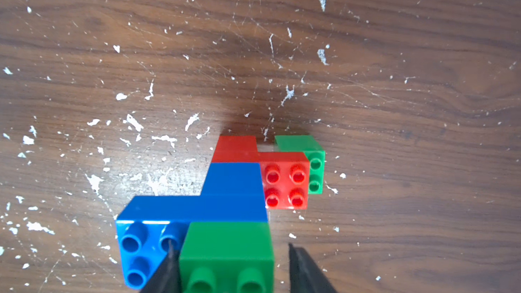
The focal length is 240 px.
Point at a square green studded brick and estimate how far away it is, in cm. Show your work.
Position in the image: (228, 250)
Edges: (181, 280), (273, 280)
Span in pixels = 273 − 181 = 92 px
Real span ≈ 3.0 cm
Distance from the camera = focal length × real span / span in pixels = 240 × 3.0 / 92 = 7.8 cm
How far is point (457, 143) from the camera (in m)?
0.202
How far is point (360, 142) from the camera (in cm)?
20.6
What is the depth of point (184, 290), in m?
0.078
